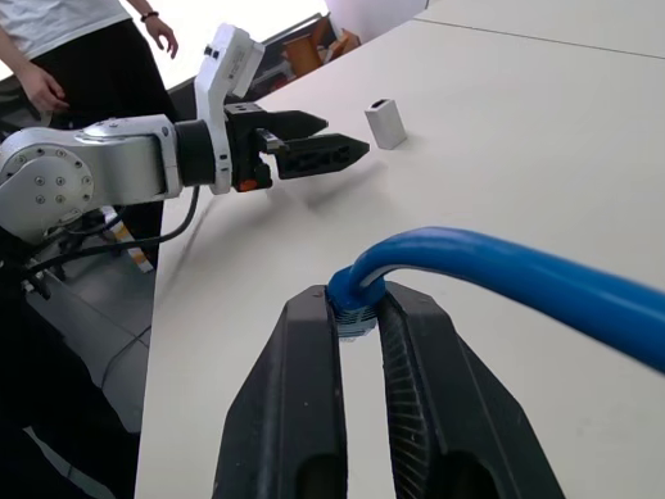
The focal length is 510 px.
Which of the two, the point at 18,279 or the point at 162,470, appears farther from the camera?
the point at 18,279

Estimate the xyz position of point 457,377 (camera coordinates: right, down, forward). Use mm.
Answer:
(17, 17, 69)

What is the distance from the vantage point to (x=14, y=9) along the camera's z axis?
99.4cm

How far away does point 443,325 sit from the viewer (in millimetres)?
79

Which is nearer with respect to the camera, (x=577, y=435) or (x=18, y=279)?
(x=577, y=435)

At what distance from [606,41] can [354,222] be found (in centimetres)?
24.7

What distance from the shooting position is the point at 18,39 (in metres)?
1.012

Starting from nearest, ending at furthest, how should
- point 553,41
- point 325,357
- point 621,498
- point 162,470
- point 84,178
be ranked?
point 325,357 < point 621,498 < point 162,470 < point 84,178 < point 553,41

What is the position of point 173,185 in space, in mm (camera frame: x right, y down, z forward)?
(-114, -46, 360)

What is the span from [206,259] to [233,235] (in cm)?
3.1

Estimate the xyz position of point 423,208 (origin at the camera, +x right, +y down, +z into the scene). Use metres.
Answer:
(0.057, -0.025, 0.323)

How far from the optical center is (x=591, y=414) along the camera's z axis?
0.582 feet

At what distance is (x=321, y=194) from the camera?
1.307ft

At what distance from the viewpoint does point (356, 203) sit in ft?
1.195

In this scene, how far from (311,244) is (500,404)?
0.280 metres

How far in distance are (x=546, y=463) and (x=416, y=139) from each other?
0.365 m

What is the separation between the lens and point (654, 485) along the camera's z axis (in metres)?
0.154

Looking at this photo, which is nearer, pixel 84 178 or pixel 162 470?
pixel 162 470

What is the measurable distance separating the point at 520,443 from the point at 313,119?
36.9 centimetres

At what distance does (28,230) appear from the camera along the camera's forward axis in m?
0.323

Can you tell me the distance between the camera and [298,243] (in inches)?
13.79

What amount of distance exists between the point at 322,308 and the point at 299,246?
0.859ft

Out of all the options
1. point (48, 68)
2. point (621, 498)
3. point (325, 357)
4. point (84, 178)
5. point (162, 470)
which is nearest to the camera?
point (325, 357)
